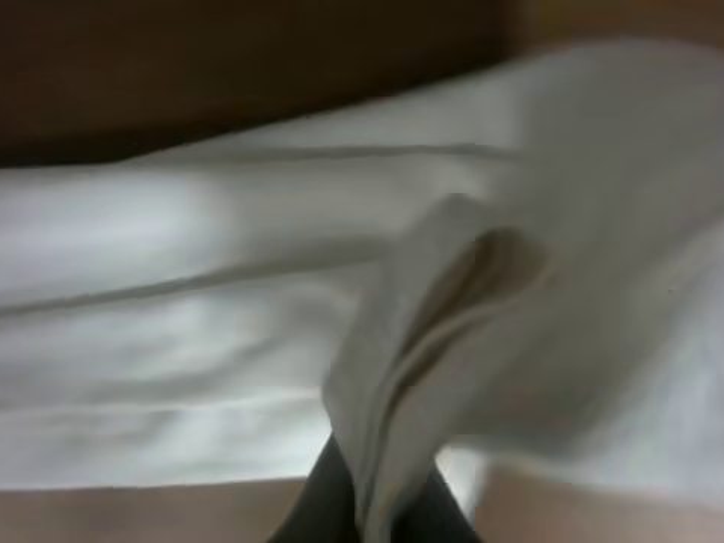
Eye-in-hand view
i need the depth for the point at (673,33)
(in millimetres) A rough figure will do. Answer: About 112 millimeters from the camera.
For this image, determine the depth of the point at (687,47). (in millimetres) A rough figure will do. Answer: Close to 112 millimeters.
What's the depth to the point at (417,493)? (in millimetres) A rough figure will do. Answer: Close to 65 millimeters.
Which object, the point at (335,46) or the point at (718,65), has more distance to the camera? Answer: The point at (335,46) lies farther out.
